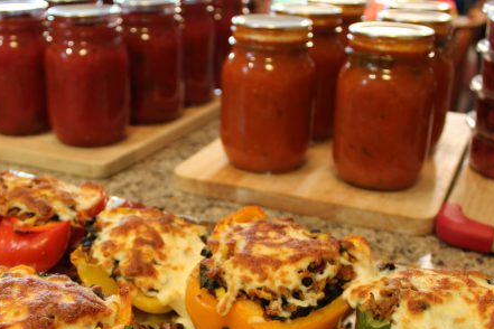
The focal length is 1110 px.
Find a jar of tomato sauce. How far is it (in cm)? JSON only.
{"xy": [384, 106], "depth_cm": 86.2}
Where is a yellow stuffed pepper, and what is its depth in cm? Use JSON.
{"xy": [271, 282], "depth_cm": 68.5}
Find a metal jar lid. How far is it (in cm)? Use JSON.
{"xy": [271, 21], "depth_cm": 88.1}
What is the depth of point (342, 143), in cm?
90.2
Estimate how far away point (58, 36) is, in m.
0.949
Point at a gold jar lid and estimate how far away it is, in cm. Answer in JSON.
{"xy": [390, 37], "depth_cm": 83.9}
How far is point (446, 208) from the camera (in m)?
0.874
